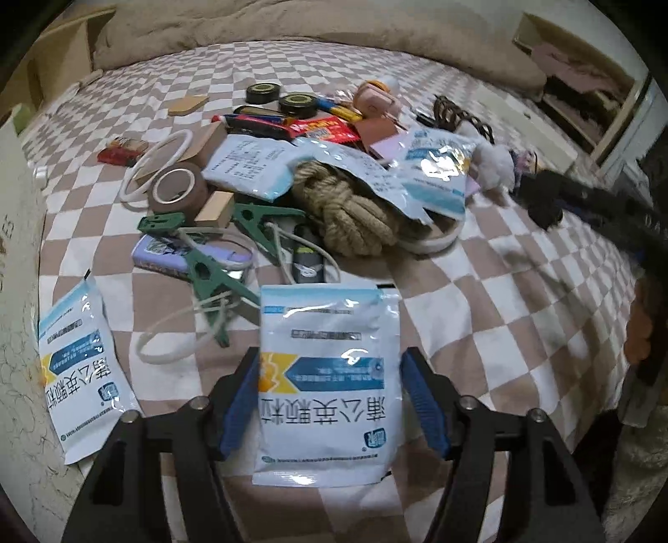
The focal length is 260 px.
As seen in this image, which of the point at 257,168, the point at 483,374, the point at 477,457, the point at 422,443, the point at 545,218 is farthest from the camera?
the point at 545,218

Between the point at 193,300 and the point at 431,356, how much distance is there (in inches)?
5.26

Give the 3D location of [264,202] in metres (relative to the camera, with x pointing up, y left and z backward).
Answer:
(0.056, 0.044, -0.159)

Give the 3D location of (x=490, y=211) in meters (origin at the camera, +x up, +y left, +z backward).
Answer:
(0.075, -0.158, -0.212)

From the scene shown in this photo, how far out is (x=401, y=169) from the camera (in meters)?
0.18

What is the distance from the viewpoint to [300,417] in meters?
0.10

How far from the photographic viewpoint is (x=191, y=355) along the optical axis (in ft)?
0.36

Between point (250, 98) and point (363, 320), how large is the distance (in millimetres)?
324

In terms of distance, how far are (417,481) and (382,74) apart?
61.9 cm

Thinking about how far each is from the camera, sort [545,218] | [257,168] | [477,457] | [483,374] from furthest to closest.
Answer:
1. [545,218]
2. [257,168]
3. [483,374]
4. [477,457]

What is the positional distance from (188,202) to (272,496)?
16.6 cm

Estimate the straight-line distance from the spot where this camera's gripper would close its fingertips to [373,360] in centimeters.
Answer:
2.6

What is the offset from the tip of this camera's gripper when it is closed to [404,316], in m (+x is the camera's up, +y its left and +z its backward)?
(0.018, -0.041, -0.011)

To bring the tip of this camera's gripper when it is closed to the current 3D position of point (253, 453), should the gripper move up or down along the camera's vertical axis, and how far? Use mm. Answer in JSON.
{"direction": "down", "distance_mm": 39}

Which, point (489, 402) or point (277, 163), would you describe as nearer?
point (489, 402)

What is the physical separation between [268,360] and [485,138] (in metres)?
0.30

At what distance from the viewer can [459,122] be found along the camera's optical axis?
22.3cm

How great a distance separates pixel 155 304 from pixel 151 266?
24 mm

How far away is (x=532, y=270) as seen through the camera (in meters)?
0.18

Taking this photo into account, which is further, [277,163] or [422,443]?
[277,163]

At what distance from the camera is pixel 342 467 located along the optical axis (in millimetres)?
93

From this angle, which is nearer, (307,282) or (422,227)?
(307,282)

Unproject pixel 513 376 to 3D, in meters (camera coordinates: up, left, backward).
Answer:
(-0.058, -0.118, -0.129)

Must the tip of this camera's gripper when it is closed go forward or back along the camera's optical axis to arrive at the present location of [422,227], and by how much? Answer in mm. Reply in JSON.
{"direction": "forward", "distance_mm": 37}

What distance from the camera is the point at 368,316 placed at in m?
0.12

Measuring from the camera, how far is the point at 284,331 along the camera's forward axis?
11.1cm

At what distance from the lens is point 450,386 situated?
0.08 metres
